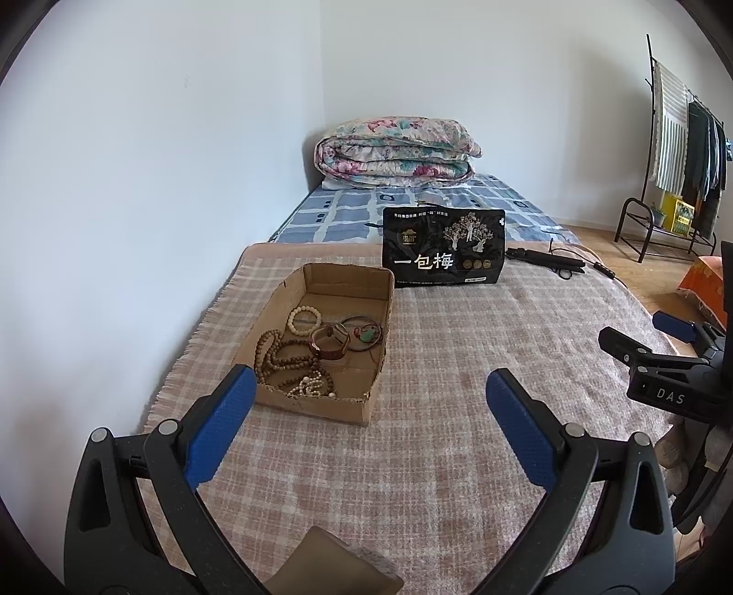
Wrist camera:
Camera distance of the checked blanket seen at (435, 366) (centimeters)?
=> About 36.9 centimeters.
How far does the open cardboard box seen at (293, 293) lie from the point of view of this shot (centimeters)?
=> About 46.9 centimeters.
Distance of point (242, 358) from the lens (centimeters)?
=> About 31.9 centimeters.
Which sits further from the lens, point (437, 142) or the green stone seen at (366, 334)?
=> Point (437, 142).
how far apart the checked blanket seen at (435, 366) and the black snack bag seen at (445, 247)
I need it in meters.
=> About 0.230 meters.
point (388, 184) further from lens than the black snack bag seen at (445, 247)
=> Yes.
